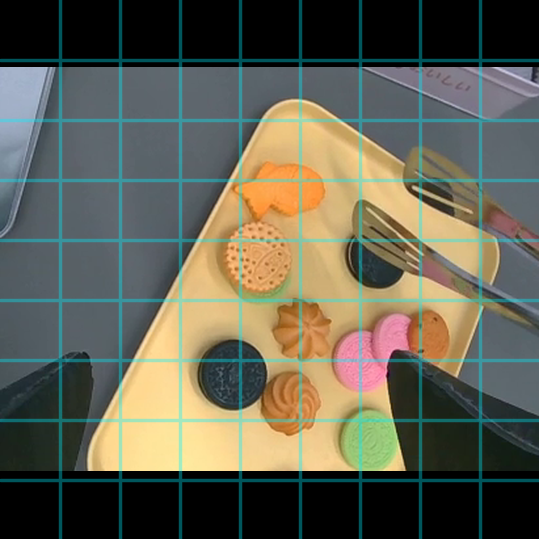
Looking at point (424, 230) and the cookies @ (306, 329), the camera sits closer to the cookies @ (306, 329).
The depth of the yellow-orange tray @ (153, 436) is 31.4 cm.
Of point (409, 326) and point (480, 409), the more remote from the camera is point (409, 326).
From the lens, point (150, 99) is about 34.9 cm away.
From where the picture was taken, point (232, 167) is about 36.3 cm away.
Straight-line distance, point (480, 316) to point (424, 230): 8.5 cm.
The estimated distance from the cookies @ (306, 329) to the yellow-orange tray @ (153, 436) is 12.3 cm.
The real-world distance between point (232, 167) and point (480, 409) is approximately 28.9 cm.
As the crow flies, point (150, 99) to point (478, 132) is 27.3 cm.
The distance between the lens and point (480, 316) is 42.0 cm.
